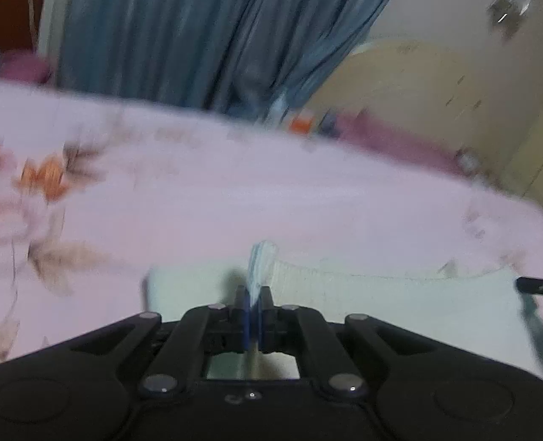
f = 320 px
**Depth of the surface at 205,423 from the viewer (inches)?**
Around 2 inches.

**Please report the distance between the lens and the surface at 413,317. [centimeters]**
Around 21 centimeters.

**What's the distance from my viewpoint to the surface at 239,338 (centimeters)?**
Around 10 centimeters.

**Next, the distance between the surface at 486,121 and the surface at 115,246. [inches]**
Around 94 inches.

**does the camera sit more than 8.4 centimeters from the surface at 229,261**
Yes.

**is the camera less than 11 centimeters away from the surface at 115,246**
No.

